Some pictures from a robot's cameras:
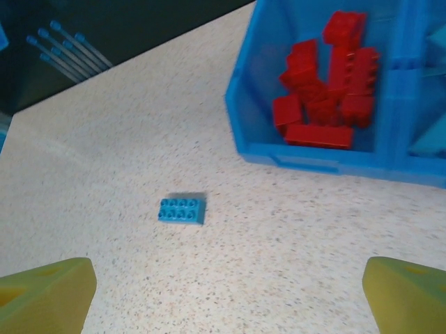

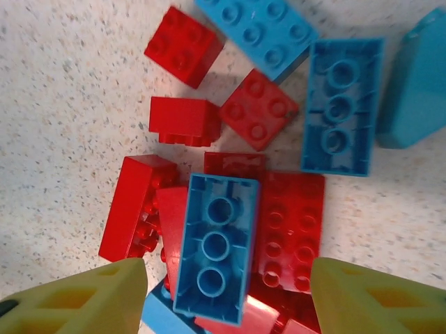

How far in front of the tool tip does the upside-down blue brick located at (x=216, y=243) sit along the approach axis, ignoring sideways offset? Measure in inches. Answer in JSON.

{"result_in": 1.2}

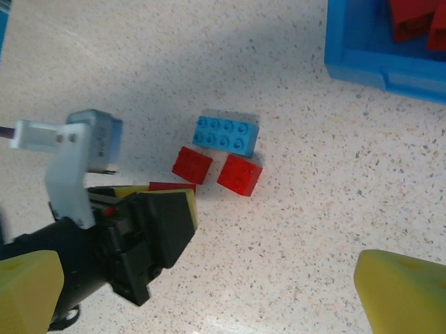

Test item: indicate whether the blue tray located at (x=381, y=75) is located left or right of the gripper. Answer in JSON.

{"result": "right"}

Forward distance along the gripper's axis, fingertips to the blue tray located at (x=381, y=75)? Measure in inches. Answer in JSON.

{"result_in": 5.6}

